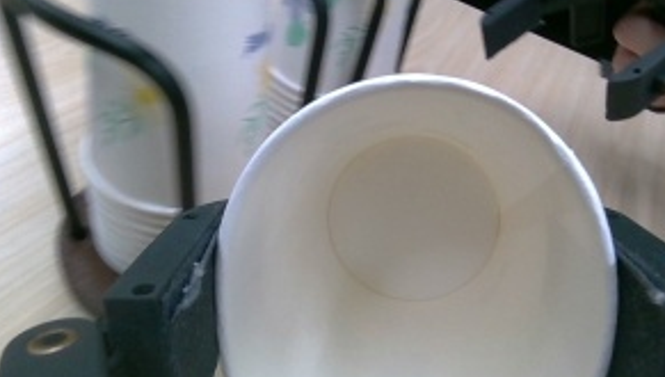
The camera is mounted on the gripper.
Point (570, 131) or point (261, 332): which one is farther away from the camera? Answer in a sentence. Given point (570, 131) and point (261, 332), the farther one from the lens is point (570, 131).
Is a single paper cup in the frame? Write 1 for yes and 0 for no. 1
What's the camera's distance to point (435, 154)? Answer in a sentence. Point (435, 154) sits 10.5 centimetres from the camera.
